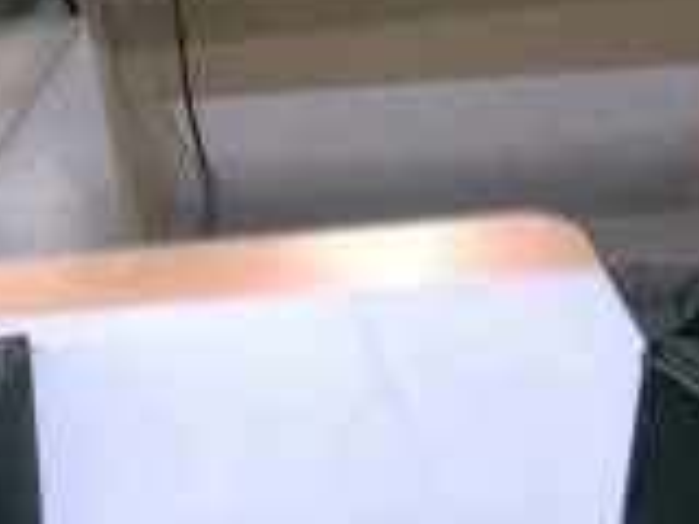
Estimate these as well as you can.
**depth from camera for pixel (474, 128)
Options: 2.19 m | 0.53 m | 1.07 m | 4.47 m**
2.19 m

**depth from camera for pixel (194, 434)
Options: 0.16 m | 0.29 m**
0.29 m

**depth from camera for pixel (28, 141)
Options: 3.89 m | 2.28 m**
2.28 m

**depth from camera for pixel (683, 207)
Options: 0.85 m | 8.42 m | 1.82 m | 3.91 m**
1.82 m

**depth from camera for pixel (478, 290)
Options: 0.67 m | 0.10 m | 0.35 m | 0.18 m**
0.35 m

